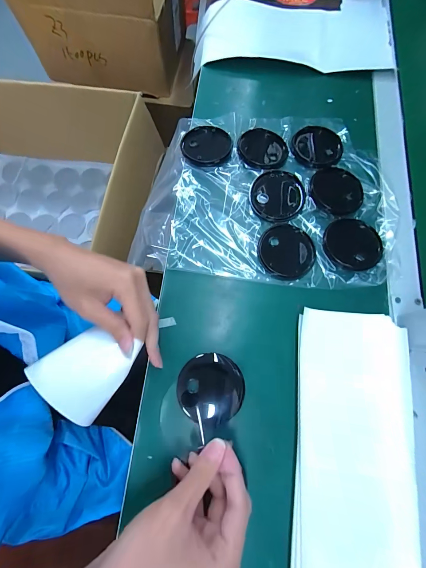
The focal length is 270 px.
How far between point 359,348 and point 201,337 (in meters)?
0.195

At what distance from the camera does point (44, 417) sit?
318 millimetres

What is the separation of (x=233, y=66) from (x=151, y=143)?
29.3cm

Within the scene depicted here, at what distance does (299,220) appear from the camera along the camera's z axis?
0.381 meters

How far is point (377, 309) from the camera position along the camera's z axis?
340mm

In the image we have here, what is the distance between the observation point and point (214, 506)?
0.818 feet

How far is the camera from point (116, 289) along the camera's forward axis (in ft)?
0.868

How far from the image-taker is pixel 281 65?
0.469 m

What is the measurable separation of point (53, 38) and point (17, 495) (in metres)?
1.066

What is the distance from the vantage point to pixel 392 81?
0.476 meters

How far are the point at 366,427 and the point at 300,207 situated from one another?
28.4cm

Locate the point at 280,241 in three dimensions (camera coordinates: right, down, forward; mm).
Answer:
(93, -59, 377)

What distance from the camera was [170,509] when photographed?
0.709 ft

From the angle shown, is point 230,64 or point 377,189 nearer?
point 377,189

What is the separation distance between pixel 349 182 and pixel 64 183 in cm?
83.3

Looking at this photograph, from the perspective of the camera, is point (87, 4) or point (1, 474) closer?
point (1, 474)

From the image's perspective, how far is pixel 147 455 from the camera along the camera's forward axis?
0.303 m

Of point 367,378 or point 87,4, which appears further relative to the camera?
point 87,4

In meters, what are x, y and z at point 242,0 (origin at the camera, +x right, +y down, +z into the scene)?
(0.056, -0.529, 0.507)

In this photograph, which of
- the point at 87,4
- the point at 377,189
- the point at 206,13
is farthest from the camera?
the point at 87,4

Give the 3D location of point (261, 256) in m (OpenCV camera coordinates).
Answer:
(0.065, -0.037, 0.367)

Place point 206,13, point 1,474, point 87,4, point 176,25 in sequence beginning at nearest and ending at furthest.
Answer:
point 1,474
point 206,13
point 87,4
point 176,25

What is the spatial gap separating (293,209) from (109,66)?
32.25 inches
